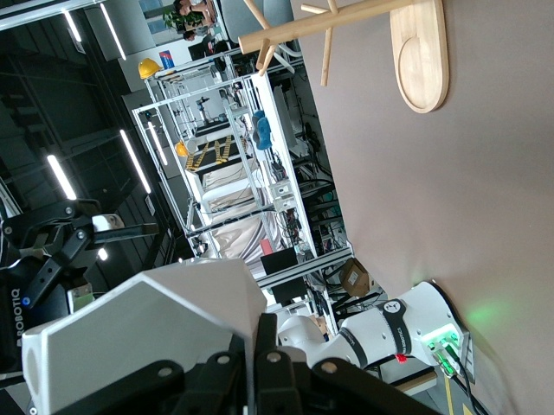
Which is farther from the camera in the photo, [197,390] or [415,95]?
[415,95]

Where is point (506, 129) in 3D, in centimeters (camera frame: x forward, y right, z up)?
(45.3, 31.1, 10.9)

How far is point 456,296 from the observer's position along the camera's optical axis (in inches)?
29.33

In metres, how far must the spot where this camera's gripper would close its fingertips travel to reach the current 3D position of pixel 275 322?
0.022

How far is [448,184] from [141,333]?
0.611 metres

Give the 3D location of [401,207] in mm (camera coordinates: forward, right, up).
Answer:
(868, 317, 5)

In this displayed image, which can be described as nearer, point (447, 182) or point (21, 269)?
point (21, 269)

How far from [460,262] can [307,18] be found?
544 millimetres

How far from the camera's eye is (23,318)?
347mm

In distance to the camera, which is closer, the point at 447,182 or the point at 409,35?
the point at 409,35

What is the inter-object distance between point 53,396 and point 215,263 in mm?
92

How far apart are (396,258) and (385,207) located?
0.166 metres

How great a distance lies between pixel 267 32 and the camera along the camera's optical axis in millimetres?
491

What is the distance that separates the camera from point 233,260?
189mm

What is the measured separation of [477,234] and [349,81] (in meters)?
0.536

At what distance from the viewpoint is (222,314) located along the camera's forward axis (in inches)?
5.72

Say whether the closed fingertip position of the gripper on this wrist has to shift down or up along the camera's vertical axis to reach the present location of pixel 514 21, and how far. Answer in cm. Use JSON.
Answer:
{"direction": "up", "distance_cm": 28.0}

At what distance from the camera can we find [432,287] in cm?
81.8

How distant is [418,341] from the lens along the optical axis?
2.525ft

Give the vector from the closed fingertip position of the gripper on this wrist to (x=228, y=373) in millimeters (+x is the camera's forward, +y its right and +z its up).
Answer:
(-55, -6, 6)

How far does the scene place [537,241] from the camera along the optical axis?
0.468 m

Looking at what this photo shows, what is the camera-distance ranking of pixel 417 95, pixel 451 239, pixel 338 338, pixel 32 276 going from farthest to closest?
pixel 338 338 > pixel 451 239 > pixel 417 95 > pixel 32 276

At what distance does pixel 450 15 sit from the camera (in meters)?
0.482

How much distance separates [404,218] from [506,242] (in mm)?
343

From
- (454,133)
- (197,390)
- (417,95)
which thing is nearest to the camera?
(197,390)

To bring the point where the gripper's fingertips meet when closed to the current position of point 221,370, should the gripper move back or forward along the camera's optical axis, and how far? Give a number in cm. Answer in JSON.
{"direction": "back", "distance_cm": 5.4}

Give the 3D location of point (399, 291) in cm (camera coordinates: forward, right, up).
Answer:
(109.2, 39.4, -27.2)
